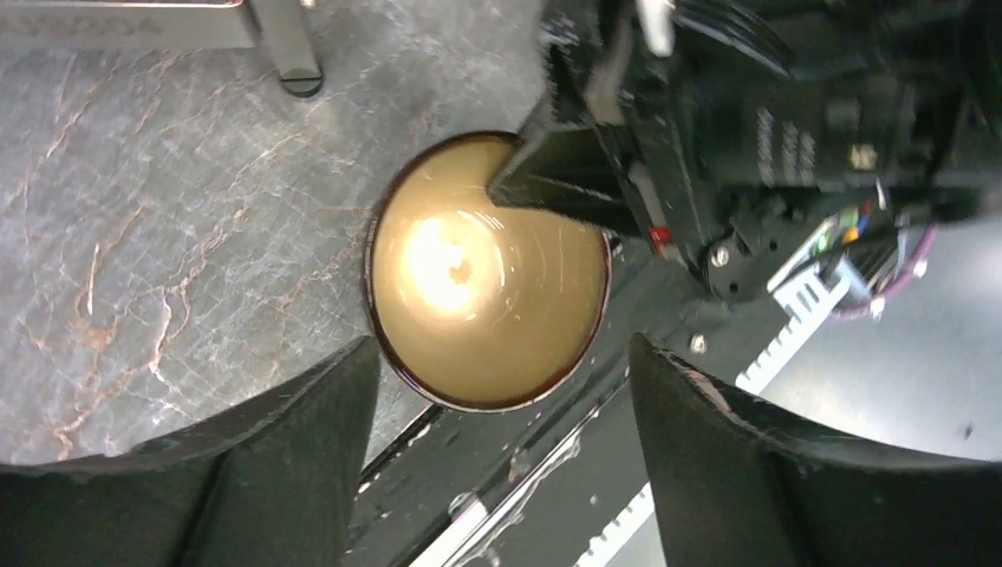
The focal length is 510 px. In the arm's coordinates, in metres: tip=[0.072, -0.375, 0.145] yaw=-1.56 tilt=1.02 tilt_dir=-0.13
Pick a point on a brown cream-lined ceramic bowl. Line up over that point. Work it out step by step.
Brown cream-lined ceramic bowl: at (485, 272)
Going straight down, the gripper lands at: (463, 349)
Error right in the picture ≈ 0.013 m
Error up in the picture ≈ 0.037 m
Picture right, in the arm's axes = (cos(yaw), sin(yaw)) = (cos(-1.56), sin(-1.56)) = (0.011, -1.000)
Picture up, in the arm's axes = (-sin(yaw), cos(yaw)) = (1.000, 0.011)
Move = error right × picture right + error up × picture up = 0.013 × (0.011, -1.000) + 0.037 × (1.000, 0.011) = (0.037, -0.013) m
New position = tip + move = (0.072, -0.375) + (0.037, -0.013) = (0.109, -0.388) m
Distance to move = √(0.037² + (-0.013)²) = 0.039 m
Already lined up (within 0.02 m)? 0.039 ≥ 0.02, so no
